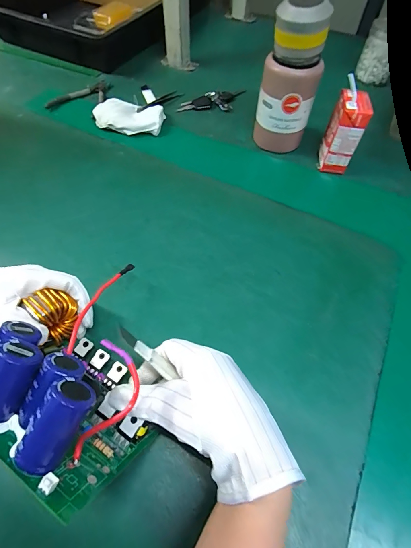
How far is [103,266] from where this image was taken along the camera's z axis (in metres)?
0.409

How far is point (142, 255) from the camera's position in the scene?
1.367 feet

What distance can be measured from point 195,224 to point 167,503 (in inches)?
13.09

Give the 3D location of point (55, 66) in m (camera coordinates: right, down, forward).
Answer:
(-0.343, -0.474, 0.688)

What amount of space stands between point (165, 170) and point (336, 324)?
14.00 inches

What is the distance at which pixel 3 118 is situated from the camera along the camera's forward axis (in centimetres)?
57.8

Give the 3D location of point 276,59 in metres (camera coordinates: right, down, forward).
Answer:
(0.107, -0.322, 0.452)

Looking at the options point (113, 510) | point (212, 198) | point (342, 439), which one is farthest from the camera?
point (212, 198)

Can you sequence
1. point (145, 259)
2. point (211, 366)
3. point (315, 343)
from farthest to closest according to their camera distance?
point (145, 259) > point (315, 343) > point (211, 366)

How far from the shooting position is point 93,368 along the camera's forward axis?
31.5 cm

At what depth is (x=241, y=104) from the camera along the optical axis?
64.0 centimetres

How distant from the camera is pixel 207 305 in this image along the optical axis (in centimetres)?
37.0

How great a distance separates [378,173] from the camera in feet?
1.704

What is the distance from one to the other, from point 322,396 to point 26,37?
36.49 inches

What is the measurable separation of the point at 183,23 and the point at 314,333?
2.271 feet

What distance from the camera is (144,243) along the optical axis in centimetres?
42.8

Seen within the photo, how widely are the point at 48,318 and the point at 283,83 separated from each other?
18.45 inches

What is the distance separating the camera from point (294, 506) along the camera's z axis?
0.860 feet

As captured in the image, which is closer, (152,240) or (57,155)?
(152,240)

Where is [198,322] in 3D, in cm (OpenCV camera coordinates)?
(-0.9, 5.7, 35.9)

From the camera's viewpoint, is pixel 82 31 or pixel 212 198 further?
pixel 82 31

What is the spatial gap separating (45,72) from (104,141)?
29.8 cm

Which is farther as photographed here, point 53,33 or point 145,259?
point 53,33
